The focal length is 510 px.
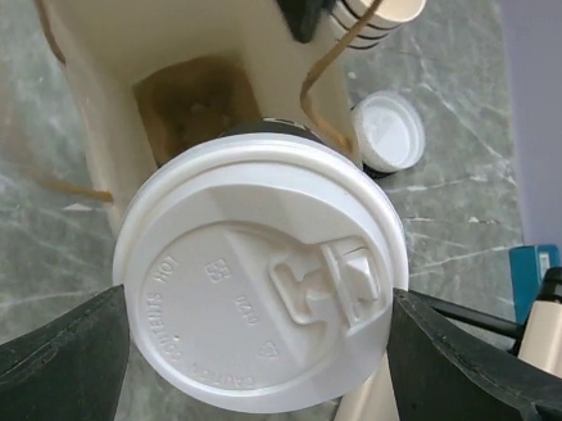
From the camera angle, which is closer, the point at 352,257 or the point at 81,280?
the point at 352,257

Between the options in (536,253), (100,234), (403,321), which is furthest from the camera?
(536,253)

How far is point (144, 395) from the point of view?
0.470 metres

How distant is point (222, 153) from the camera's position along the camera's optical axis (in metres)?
0.134

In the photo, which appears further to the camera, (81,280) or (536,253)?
(536,253)

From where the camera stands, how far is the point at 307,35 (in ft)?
0.892

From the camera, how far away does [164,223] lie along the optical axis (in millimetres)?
133

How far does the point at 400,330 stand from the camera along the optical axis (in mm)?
128

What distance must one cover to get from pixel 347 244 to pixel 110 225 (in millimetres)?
396

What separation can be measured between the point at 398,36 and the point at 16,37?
45.8cm

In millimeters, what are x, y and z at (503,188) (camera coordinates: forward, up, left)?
(716, 31, -314)

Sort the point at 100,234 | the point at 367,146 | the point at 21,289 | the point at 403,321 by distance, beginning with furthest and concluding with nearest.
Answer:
the point at 367,146 → the point at 100,234 → the point at 21,289 → the point at 403,321

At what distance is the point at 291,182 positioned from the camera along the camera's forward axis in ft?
0.430

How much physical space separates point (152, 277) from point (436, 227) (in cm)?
56.7

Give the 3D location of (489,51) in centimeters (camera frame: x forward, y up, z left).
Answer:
(75.0, 23.1, -30.4)

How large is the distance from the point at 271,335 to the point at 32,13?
1.569 feet

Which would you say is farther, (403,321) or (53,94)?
(53,94)

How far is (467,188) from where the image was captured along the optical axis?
2.255 ft

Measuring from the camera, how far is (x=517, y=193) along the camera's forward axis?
727 millimetres

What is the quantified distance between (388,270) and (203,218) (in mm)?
51

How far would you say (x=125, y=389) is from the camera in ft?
1.520

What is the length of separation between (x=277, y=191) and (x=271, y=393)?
2.37 inches

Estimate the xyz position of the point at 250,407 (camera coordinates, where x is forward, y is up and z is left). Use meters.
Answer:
(0.147, -0.059, 0.009)
